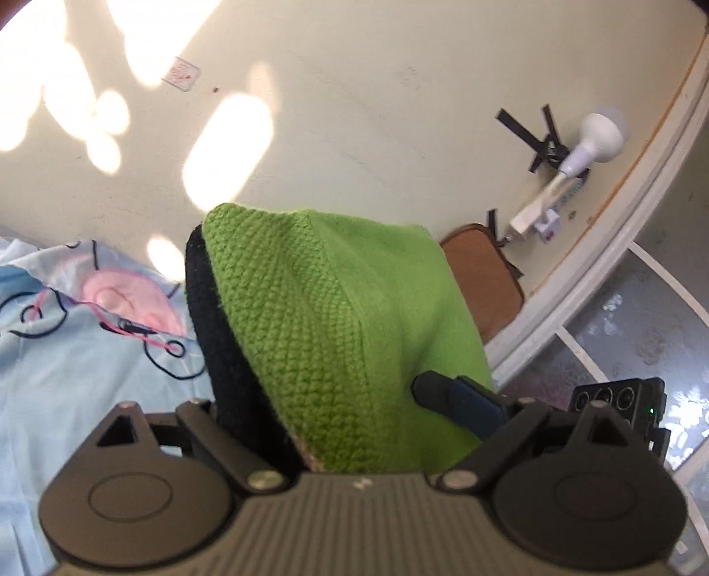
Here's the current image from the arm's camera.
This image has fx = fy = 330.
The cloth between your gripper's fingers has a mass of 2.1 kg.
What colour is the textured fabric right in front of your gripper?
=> Bright green
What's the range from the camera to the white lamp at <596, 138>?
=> 35 cm
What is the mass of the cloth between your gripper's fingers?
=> 2.1 kg
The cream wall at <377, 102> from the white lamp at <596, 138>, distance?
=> 33 cm
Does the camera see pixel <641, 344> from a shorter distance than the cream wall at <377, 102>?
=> no
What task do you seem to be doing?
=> You seem to be handling or picking up a piece of cloth.
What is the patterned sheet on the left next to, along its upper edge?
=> The wall
